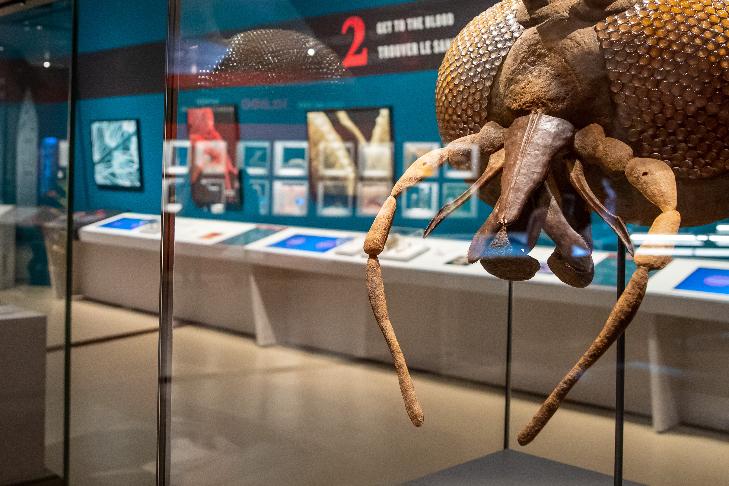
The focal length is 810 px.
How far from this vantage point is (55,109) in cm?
245

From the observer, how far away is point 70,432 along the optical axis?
10.7ft

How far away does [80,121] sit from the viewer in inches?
104

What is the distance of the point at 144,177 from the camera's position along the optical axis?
14.0 feet

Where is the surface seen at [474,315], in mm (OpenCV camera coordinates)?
(192, 126, 1483)

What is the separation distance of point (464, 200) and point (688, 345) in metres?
0.36

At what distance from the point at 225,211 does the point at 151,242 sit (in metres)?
2.07

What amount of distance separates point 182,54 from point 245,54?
111 mm

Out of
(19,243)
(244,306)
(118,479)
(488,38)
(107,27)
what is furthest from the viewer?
(107,27)

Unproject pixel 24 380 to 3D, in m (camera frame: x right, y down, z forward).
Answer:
(-1.01, 0.41, 2.40)

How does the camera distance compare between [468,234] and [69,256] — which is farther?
[69,256]

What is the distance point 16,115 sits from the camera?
238 centimetres

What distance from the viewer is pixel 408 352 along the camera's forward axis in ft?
4.55

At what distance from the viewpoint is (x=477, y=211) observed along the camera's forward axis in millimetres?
1241

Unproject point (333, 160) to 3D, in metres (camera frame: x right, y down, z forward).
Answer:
(-0.06, -0.15, 1.43)

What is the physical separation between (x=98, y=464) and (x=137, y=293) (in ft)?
3.58

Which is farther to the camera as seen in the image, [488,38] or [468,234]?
[468,234]

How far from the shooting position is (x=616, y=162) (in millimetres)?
829

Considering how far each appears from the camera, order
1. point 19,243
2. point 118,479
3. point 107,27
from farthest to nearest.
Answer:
point 107,27, point 118,479, point 19,243

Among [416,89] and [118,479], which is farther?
[118,479]

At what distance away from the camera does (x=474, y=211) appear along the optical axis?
123cm

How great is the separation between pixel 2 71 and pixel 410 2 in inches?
62.1

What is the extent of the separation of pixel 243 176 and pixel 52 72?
1.28 metres
